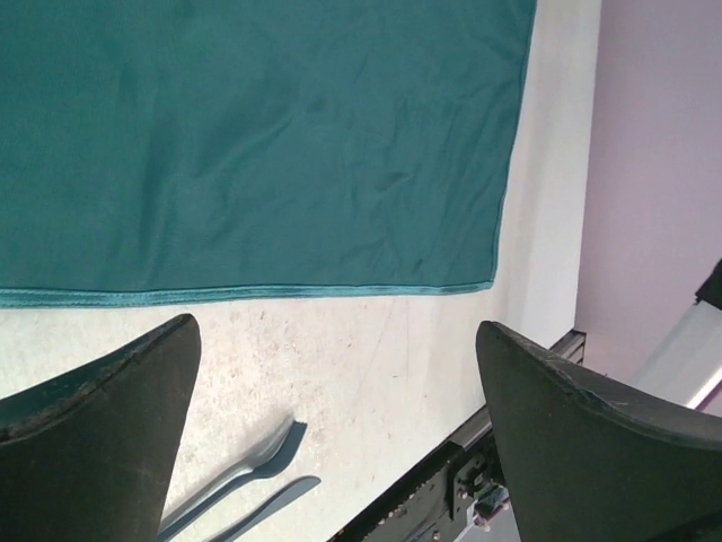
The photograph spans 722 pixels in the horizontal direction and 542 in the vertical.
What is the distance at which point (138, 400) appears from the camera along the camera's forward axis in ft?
0.338

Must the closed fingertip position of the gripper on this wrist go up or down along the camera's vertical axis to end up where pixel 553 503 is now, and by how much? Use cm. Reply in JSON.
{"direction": "down", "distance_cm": 2.8}

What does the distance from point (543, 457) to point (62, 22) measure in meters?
0.244

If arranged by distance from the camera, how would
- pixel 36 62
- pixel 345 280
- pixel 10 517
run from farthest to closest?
1. pixel 345 280
2. pixel 36 62
3. pixel 10 517

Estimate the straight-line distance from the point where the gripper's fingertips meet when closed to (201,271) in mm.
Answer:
151

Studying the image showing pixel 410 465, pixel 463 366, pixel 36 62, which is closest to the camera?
pixel 36 62

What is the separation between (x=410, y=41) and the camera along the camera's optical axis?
37.3 centimetres

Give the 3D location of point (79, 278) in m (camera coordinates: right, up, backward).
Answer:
(-0.135, -0.004, -0.226)

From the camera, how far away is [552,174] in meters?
0.616

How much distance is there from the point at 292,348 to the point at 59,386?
25.1 cm

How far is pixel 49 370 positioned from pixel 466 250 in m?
0.375

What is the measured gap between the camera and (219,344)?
292mm

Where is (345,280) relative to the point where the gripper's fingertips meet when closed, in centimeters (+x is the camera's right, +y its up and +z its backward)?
(-0.4, 1.1, -21.7)

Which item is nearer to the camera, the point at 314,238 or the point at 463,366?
the point at 314,238

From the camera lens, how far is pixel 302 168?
0.316 m

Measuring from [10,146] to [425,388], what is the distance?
39.2 cm

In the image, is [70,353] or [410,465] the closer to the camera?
[70,353]

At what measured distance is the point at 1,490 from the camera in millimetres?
62

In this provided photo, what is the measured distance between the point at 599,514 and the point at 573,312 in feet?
2.450

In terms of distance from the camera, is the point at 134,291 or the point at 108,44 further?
the point at 134,291

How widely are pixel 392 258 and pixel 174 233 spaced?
0.193 meters

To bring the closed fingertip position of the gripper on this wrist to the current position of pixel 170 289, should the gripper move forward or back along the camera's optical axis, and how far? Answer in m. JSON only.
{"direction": "forward", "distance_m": 0.113}

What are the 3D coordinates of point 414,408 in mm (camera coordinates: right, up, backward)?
(52, -133, -472)

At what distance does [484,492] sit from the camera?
0.599 metres

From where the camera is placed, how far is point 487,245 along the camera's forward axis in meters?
0.521

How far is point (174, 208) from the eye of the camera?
0.256 m

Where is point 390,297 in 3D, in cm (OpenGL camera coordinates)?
(2.5, -2.3, -41.2)
